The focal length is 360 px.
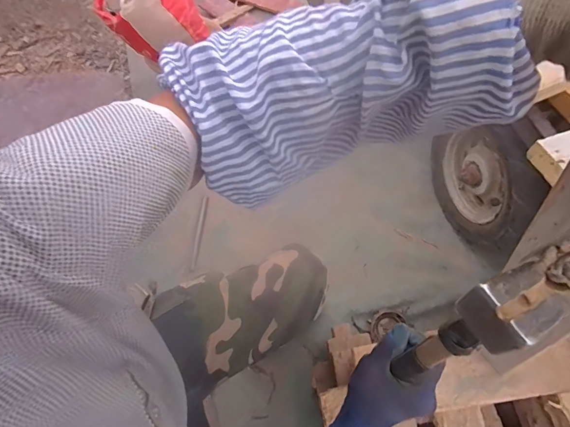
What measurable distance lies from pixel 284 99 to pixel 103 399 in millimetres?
221

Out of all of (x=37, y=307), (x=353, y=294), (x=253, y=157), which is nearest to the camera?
(x=37, y=307)

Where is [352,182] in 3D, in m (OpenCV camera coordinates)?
(0.213, -0.099, 1.117)

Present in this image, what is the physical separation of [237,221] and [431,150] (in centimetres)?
63.0

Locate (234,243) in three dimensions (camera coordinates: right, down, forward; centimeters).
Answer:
(-15.8, 9.5, 114.5)

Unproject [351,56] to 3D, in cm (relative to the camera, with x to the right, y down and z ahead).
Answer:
(3.8, -9.0, 20.4)

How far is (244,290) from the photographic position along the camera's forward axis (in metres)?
0.548

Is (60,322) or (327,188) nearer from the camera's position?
(60,322)

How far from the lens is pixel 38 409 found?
0.188 metres

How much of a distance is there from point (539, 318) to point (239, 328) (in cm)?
44.8

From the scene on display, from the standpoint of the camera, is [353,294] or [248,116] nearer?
[248,116]

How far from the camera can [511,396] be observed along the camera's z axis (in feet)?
1.857

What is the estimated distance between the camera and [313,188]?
3.743ft

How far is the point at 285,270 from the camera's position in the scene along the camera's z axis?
1.851 ft

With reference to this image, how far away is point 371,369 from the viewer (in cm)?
39.2

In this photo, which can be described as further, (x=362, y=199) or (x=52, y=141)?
(x=362, y=199)

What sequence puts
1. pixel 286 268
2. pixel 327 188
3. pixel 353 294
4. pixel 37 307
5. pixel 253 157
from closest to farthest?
pixel 37 307 → pixel 253 157 → pixel 286 268 → pixel 353 294 → pixel 327 188

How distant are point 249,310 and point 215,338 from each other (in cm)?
6.3

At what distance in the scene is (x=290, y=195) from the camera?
114.8cm

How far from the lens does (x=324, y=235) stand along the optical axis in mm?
1120

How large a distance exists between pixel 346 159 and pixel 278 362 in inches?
24.69

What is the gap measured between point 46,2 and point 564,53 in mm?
2059

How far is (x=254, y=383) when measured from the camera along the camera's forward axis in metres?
0.936
